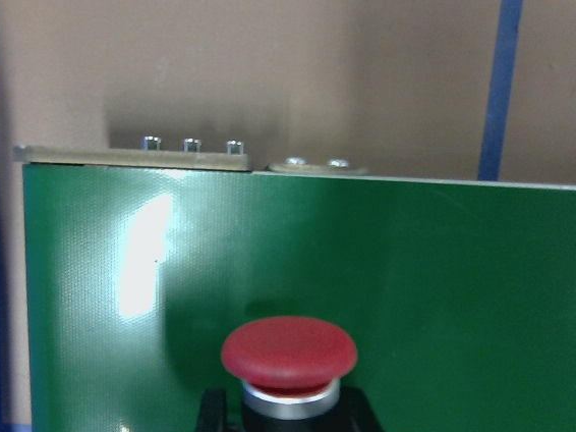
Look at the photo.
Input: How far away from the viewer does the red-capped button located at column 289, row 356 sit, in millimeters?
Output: Estimated at 137 mm.
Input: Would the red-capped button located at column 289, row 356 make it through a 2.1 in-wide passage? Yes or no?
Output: Yes.
